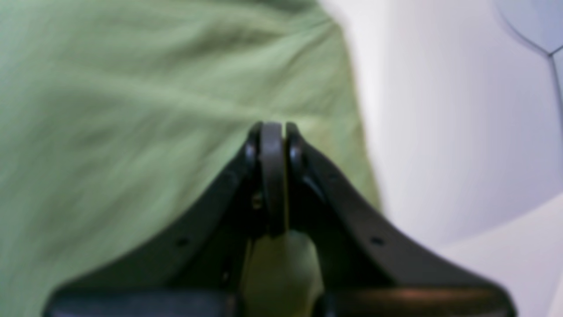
> What distance separates point (74,20) from the camera? In cm, please.
11.9 centimeters from the camera.
> What distance separates point (103,33) from the camera? In cm, please.
12.0 centimeters from the camera.
> What distance separates point (171,83) from the camera? In cm, please.
12.4 centimeters from the camera.
> What distance separates point (395,252) from the camera? In cm, please.
5.3 centimeters from the camera.
> What distance separates point (48,26) from the camera? In cm, please.
11.6 centimeters from the camera.
